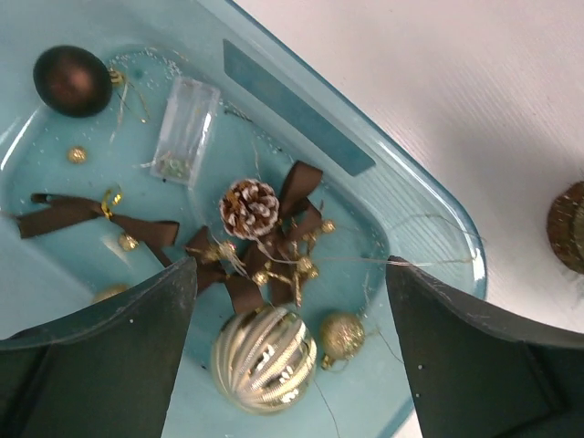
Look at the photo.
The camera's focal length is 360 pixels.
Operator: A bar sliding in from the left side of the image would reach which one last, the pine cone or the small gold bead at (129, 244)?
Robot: the pine cone
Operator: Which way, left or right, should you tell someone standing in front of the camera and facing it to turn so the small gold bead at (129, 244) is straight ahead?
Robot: right
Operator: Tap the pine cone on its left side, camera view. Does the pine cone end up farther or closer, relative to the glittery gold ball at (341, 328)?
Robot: closer
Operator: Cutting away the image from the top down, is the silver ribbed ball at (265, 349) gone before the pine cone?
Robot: no
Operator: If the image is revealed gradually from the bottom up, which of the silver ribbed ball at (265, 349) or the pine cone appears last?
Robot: the pine cone
